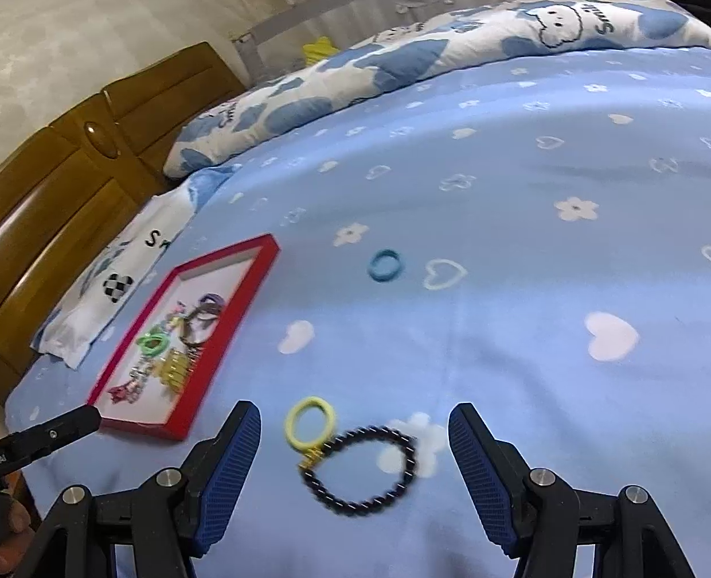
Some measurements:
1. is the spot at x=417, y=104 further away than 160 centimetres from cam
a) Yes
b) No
b
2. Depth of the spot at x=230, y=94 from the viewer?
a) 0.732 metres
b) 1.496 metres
b
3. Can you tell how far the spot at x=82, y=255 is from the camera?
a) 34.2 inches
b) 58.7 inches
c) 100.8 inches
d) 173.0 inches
a
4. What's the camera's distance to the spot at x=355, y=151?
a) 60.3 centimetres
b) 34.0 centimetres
a
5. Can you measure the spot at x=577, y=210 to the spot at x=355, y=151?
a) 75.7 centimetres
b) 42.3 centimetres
b
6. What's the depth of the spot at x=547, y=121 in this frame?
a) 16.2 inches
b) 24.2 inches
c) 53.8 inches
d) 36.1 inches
a
